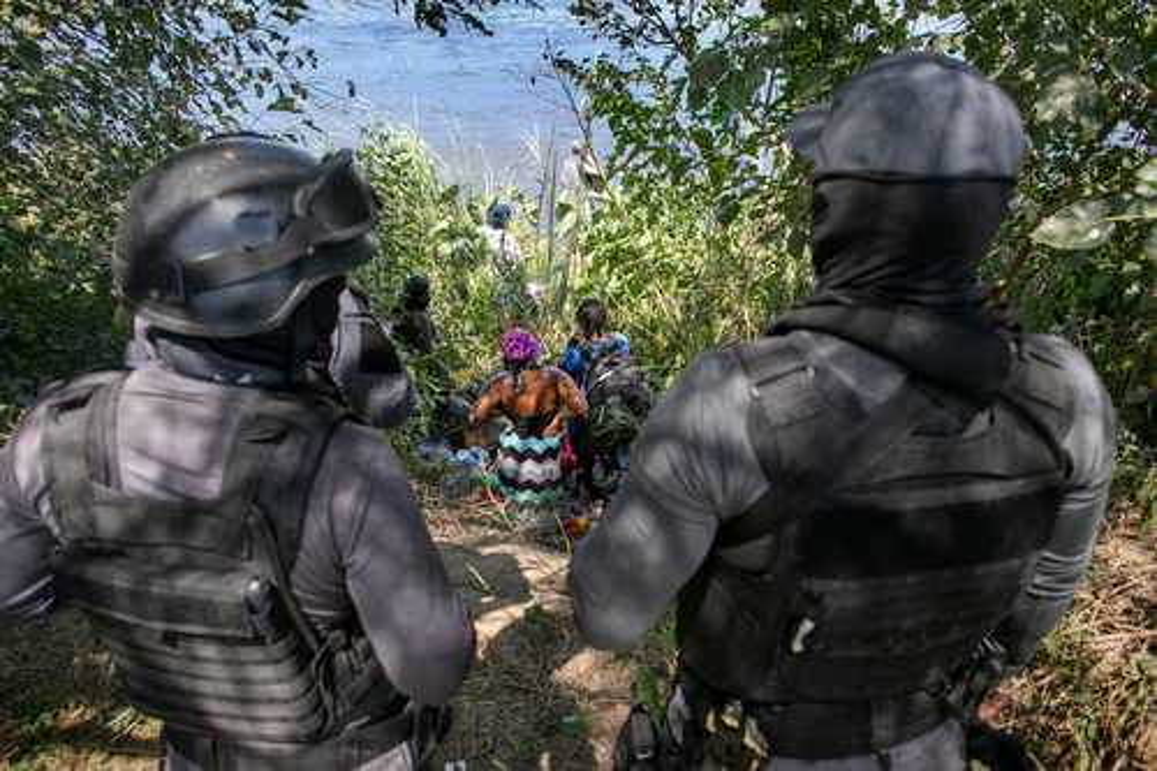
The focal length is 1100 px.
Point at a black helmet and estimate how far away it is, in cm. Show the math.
Pixel: (239, 235)
Endpoints: (114, 274), (371, 193)
Apparent span = sqrt((371 - 114)^2 + (274 - 193)^2) = 269 px
Real span: about 32.7 cm
Depth = focal length * real span / apparent span = 1100 * 32.7 / 269 = 133.7 cm
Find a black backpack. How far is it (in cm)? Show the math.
Pixel: (616, 401)
Endpoints: (612, 452), (618, 355)
Apparent span = sqrt((618 - 612)^2 + (452 - 355)^2) = 97 px
Real span: about 38.1 cm
Depth = focal length * real span / apparent span = 1100 * 38.1 / 97 = 432.1 cm
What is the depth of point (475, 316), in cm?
578.9
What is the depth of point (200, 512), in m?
1.273
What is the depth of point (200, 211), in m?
1.331
